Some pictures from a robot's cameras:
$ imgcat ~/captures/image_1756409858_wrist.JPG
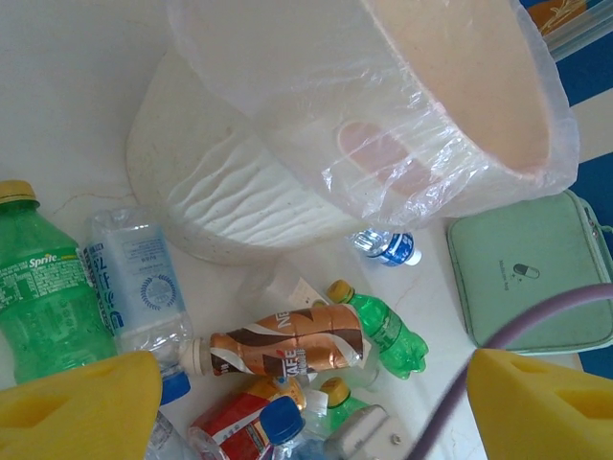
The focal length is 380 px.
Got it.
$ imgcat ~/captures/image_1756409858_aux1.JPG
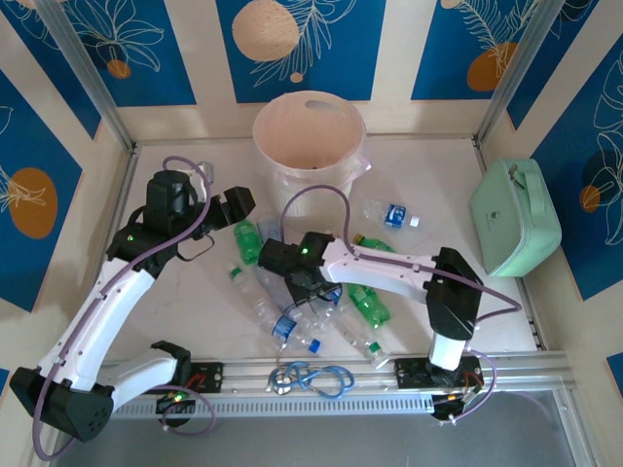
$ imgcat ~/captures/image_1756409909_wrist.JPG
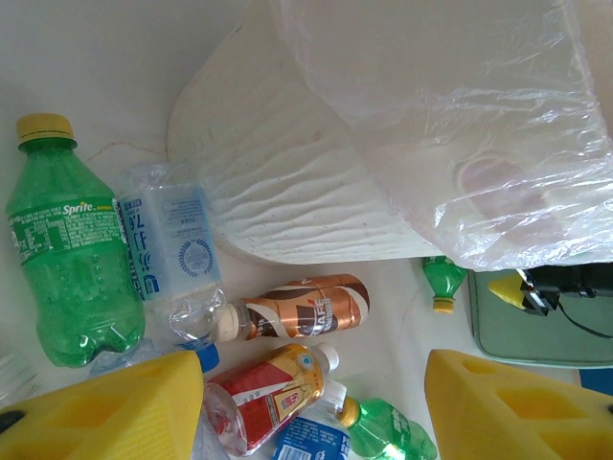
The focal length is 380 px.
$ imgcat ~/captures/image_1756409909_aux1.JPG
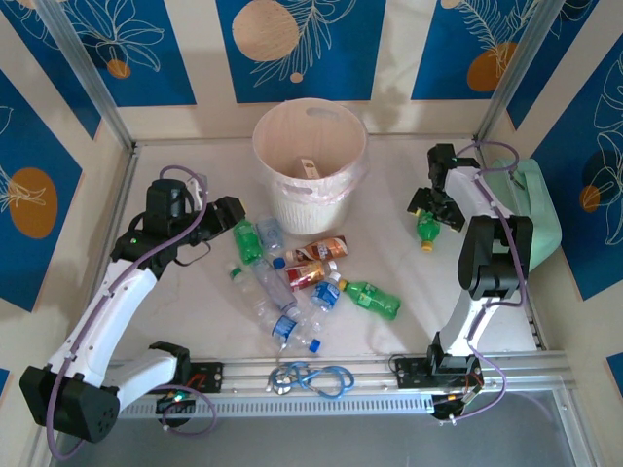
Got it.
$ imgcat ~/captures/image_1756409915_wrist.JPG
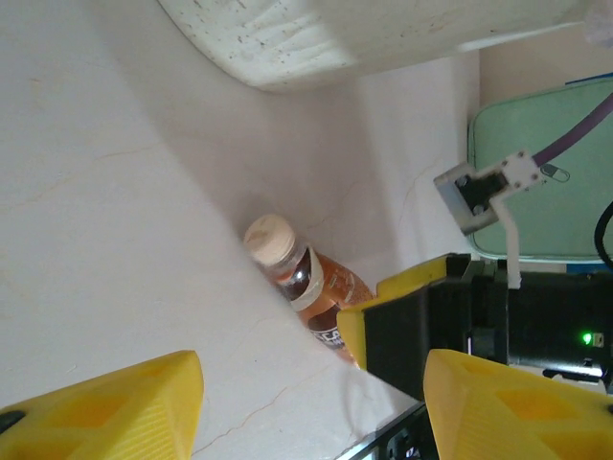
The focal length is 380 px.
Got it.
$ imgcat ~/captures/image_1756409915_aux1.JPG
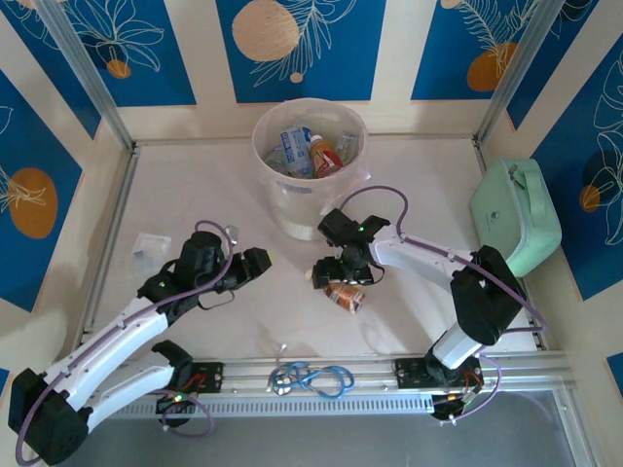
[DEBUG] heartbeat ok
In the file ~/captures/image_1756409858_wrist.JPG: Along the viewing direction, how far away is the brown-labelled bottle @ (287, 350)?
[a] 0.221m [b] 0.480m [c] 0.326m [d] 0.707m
[c]
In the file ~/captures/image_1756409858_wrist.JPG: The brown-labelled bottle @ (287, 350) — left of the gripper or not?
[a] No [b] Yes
[b]
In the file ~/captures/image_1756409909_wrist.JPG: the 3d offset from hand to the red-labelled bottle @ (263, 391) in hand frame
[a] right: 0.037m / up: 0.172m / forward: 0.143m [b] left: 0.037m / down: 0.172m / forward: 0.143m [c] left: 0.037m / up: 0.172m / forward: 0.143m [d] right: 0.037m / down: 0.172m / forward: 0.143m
[b]
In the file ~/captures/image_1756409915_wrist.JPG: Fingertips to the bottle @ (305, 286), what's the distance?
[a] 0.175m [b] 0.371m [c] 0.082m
[a]
